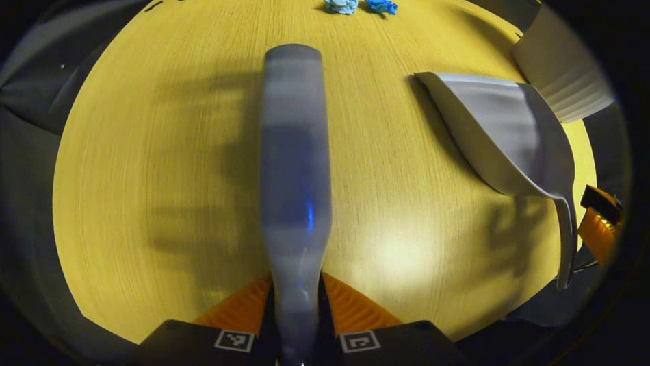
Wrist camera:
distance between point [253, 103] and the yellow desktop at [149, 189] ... 12.4 cm
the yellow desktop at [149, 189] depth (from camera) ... 14.3 cm
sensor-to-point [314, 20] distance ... 18.4 cm
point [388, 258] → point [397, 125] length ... 12.4 cm
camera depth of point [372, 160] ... 17.0 cm
